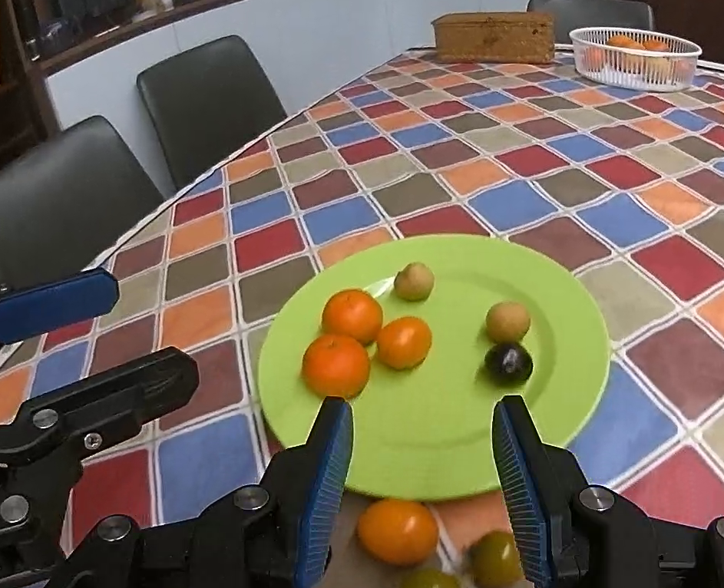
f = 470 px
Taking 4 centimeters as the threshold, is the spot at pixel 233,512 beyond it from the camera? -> Yes
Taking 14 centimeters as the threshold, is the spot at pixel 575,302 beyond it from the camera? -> Yes
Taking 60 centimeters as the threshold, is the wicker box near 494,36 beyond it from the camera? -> Yes
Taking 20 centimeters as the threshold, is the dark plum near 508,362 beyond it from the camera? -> Yes
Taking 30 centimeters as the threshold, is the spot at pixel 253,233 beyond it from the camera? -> Yes
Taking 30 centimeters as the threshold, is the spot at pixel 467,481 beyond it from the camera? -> No
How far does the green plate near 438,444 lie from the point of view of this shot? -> Approximately 24.7 centimeters
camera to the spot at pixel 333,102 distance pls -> Approximately 80.8 centimeters
